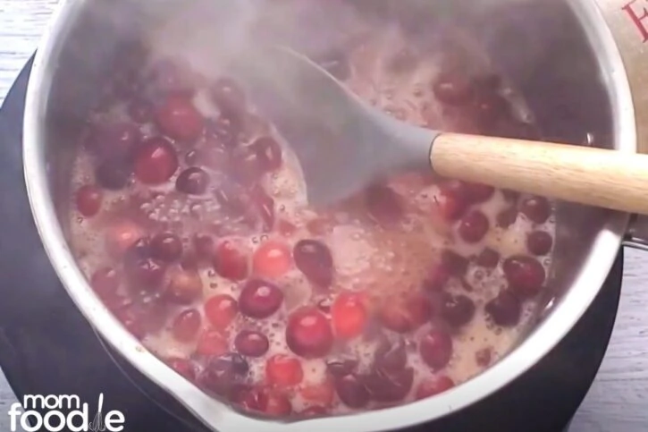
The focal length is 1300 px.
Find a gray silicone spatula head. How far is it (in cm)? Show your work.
Pixel: (330, 125)
Edges: (239, 59), (428, 168)
Apparent size = sqrt((428 - 239)^2 + (168 - 59)^2) = 218 px
Physical size ≈ 7.3 cm
Depth = focal length * physical size / apparent size = 1300 * 7.3 / 218 = 43.5 cm
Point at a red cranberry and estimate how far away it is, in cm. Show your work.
Pixel: (315, 261)
Edges: (300, 241), (330, 285)
Apparent size = sqrt((330 - 300)^2 + (285 - 241)^2) = 53 px
Physical size ≈ 1.8 cm
Depth = focal length * physical size / apparent size = 1300 * 1.8 / 53 = 44.2 cm
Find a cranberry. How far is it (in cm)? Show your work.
Pixel: (309, 333)
Edges: (297, 310), (321, 356)
Apparent size = sqrt((321 - 297)^2 + (356 - 310)^2) = 52 px
Physical size ≈ 1.7 cm
Depth = focal length * physical size / apparent size = 1300 * 1.7 / 52 = 42.5 cm
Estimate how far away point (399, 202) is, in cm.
44.5
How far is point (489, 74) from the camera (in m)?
0.464
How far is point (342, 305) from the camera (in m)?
0.429
